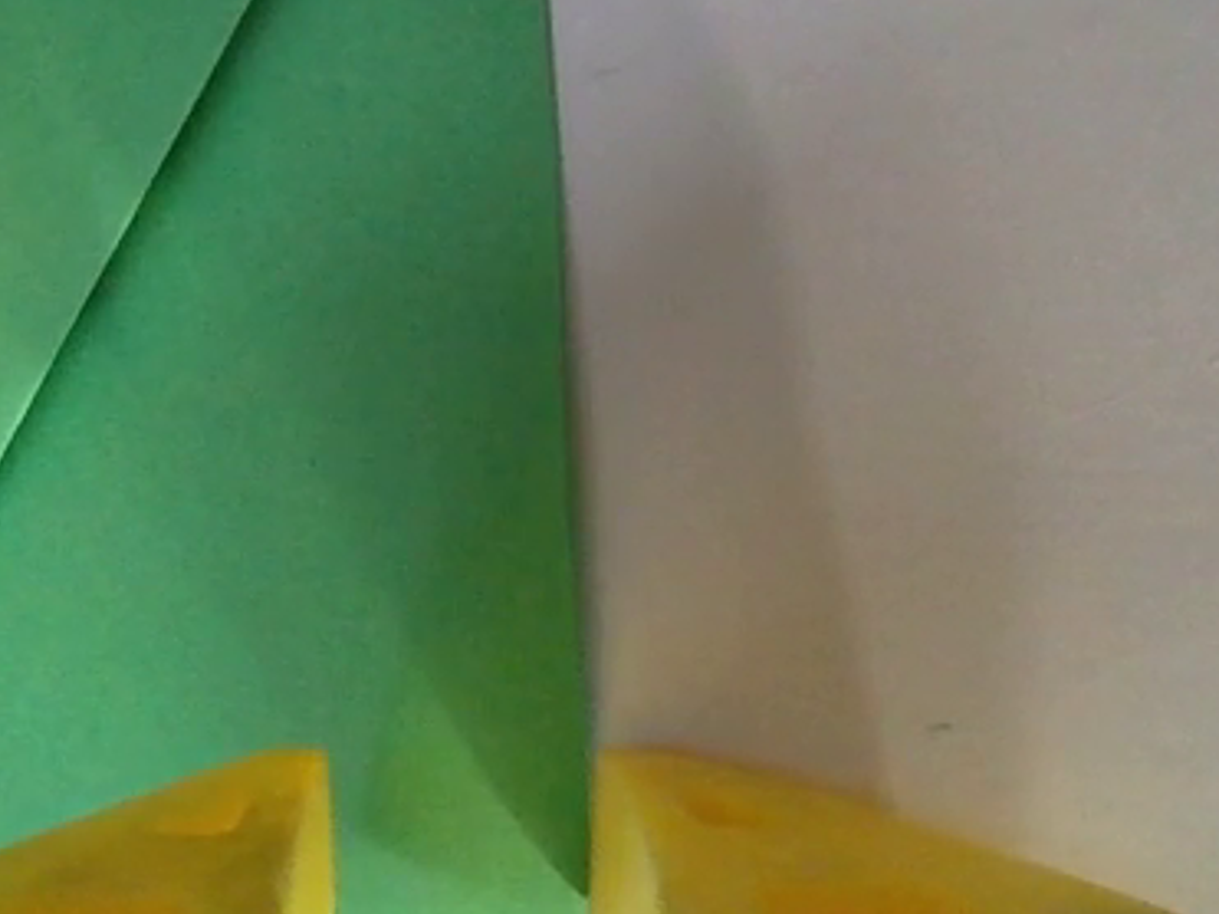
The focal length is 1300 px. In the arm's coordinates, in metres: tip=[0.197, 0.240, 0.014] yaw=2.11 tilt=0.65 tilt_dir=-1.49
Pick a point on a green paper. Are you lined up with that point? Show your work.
Green paper: at (152, 297)
Spot straight below the gripper: (493, 788)
Offset right in the image: about -0.031 m
Offset up in the image: about 0.035 m
Image right, in the arm's axes = (cos(yaw), sin(yaw)) = (cos(2.11), sin(2.11)) = (-0.513, 0.858)
Image up, in the arm's axes = (-sin(yaw), cos(yaw)) = (-0.858, -0.513)
Move = offset right * image right + offset up * image up = -0.031 * (-0.513, 0.858) + 0.035 * (-0.858, -0.513) = (-0.014, -0.045) m
Goal = tip + move = (0.197, 0.240) + (-0.014, -0.045) = (0.183, 0.195) m
Length of the move = sqrt((-0.014)^2 + (-0.045)^2) = 0.047 m
Lined up (within 0.02 m)? 0.047 >= 0.02, so no
